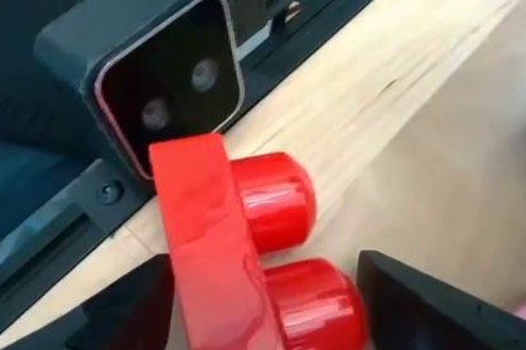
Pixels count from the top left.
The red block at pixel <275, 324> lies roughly 2.5 centimeters from the fingertips.
